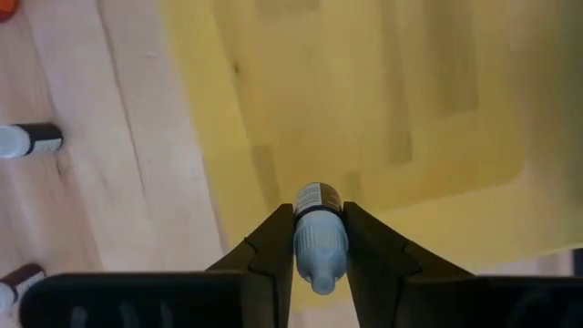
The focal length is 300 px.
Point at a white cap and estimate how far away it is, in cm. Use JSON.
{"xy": [15, 138], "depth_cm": 15.7}
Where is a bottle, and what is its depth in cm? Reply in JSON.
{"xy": [33, 138], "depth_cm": 16.7}
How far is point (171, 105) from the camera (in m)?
0.18
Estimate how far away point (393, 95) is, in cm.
18.1
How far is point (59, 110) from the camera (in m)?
0.19
